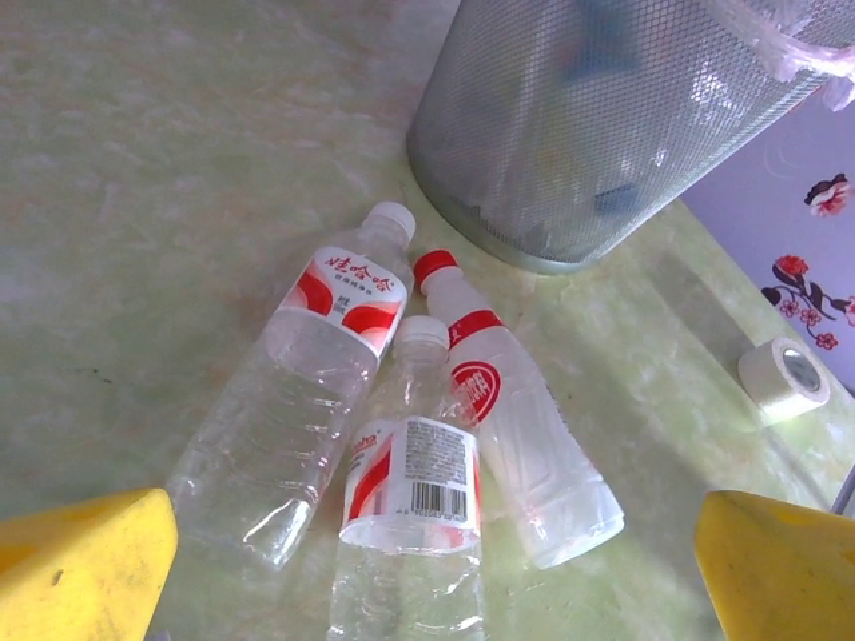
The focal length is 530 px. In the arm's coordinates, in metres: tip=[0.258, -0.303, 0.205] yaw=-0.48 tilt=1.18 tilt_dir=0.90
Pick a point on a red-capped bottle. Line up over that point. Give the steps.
Red-capped bottle: at (515, 413)
Where the gripper would land: (261, 608)
Offset right in the picture ≈ 0.107 m
Offset up in the picture ≈ 0.094 m
Picture right, in the arm's axes = (cos(yaw), sin(yaw)) = (cos(-0.48), sin(-0.48)) = (0.887, -0.462)
Picture up, in the arm's axes = (-sin(yaw), cos(yaw)) = (0.462, 0.887)
Move = offset right · picture right + offset up · picture up = 0.107 · (0.887, -0.462) + 0.094 · (0.462, 0.887) = (0.138, 0.034) m
Goal = tip + move = (0.258, -0.303) + (0.138, 0.034) = (0.396, -0.269) m
Distance to move = √(0.138² + 0.034²) = 0.142 m
Lined up already (within 0.02 m)? 0.142 ≥ 0.02, so no
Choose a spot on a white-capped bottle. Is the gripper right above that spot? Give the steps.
White-capped bottle: at (309, 387)
Where the gripper would land: (261, 608)
Offset right in the picture ≈ -0.004 m
Offset up in the picture ≈ 0.084 m
Picture right, in the arm's axes = (cos(yaw), sin(yaw)) = (cos(-0.48), sin(-0.48)) = (0.887, -0.462)
Picture up, in the arm's axes = (-sin(yaw), cos(yaw)) = (0.462, 0.887)
Move = offset right · picture right + offset up · picture up = -0.004 · (0.887, -0.462) + 0.084 · (0.462, 0.887) = (0.035, 0.076) m
Goal = tip + move = (0.258, -0.303) + (0.035, 0.076) = (0.293, -0.227) m
Distance to move = √(0.035² + 0.076²) = 0.084 m
Lined up (within 0.02 m)? 0.084 ≥ 0.02, so no
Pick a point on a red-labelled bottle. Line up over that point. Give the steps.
Red-labelled bottle: at (412, 484)
Where the gripper would land: (261, 608)
Offset right in the picture ≈ 0.046 m
Offset up in the picture ≈ 0.044 m
Picture right, in the arm's axes = (cos(yaw), sin(yaw)) = (cos(-0.48), sin(-0.48)) = (0.887, -0.462)
Picture up, in the arm's axes = (-sin(yaw), cos(yaw)) = (0.462, 0.887)
Move = offset right · picture right + offset up · picture up = 0.046 · (0.887, -0.462) + 0.044 · (0.462, 0.887) = (0.061, 0.018) m
Goal = tip + move = (0.258, -0.303) + (0.061, 0.018) = (0.319, -0.285) m
Distance to move = √(0.061² + 0.018²) = 0.064 m
Lined up already (within 0.02 m)? 0.064 ≥ 0.02, so no
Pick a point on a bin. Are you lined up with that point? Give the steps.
Bin: at (601, 127)
Where the gripper would land: (261, 608)
Offset right in the picture ≈ 0.131 m
Offset up in the picture ≈ 0.252 m
Picture right, in the arm's axes = (cos(yaw), sin(yaw)) = (cos(-0.48), sin(-0.48)) = (0.887, -0.462)
Picture up, in the arm's axes = (-sin(yaw), cos(yaw)) = (0.462, 0.887)
Move = offset right · picture right + offset up · picture up = 0.131 · (0.887, -0.462) + 0.252 · (0.462, 0.887) = (0.233, 0.163) m
Goal = tip + move = (0.258, -0.303) + (0.233, 0.163) = (0.491, -0.140) m
Distance to move = √(0.233² + 0.163²) = 0.284 m
Lined up (within 0.02 m)? 0.284 ≥ 0.02, so no
